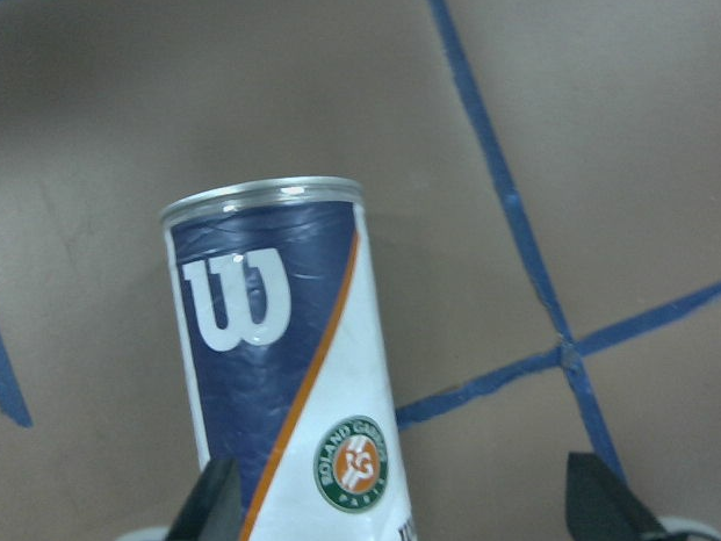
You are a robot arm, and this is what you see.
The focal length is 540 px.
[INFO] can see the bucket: no
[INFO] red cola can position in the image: no red cola can in view
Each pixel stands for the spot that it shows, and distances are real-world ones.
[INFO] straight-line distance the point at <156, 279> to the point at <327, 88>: 11.7 cm
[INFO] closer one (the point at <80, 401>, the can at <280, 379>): the can at <280, 379>
